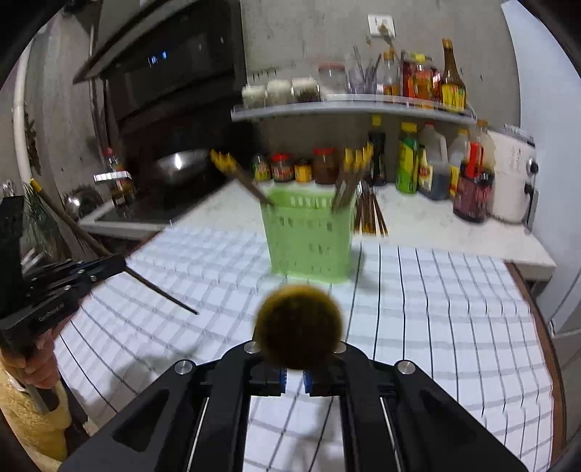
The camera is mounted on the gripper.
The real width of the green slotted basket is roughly 13.5 cm.
